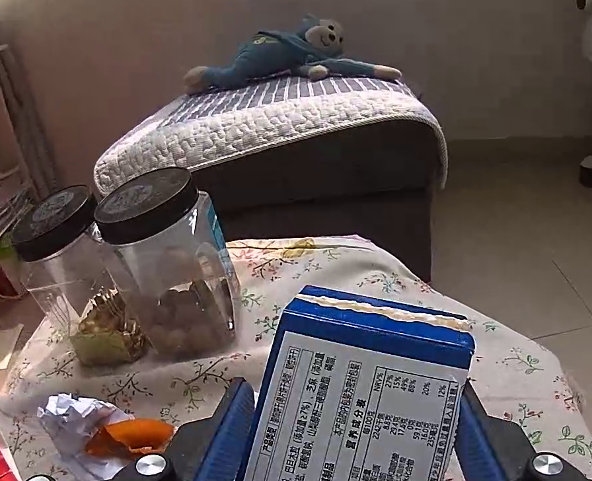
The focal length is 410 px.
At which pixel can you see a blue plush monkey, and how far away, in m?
(286, 49), 0.825 m

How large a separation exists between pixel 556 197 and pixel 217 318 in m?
1.042

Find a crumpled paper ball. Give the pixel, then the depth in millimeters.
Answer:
(71, 426), 241 millimeters

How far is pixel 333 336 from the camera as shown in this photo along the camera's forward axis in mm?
113

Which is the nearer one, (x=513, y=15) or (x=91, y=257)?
(x=91, y=257)

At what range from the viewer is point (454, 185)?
44.93 inches

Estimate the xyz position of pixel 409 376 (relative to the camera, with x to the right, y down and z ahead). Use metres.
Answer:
(0.030, 0.037, 0.103)

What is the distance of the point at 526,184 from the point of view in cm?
108.7

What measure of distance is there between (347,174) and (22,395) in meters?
0.529

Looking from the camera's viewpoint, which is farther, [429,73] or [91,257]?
[429,73]

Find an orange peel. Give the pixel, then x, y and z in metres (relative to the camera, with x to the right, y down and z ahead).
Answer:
(134, 436), at (-0.121, 0.135, 0.253)

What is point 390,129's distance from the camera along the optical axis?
1.819 ft

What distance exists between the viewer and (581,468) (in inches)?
7.80

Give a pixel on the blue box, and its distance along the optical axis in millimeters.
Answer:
(345,469), 93 millimeters

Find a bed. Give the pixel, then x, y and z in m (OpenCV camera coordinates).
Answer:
(286, 132), at (-0.016, -0.155, 0.574)

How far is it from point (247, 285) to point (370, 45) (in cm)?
91.3

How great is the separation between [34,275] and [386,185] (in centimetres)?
49.1

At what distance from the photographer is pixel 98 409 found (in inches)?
9.96

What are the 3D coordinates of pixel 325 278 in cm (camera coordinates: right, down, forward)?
(3.0, 3.9, 42.3)

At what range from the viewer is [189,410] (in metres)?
0.324

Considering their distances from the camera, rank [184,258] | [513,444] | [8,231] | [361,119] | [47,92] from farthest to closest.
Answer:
[47,92]
[8,231]
[361,119]
[184,258]
[513,444]

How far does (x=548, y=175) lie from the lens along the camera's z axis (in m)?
1.112
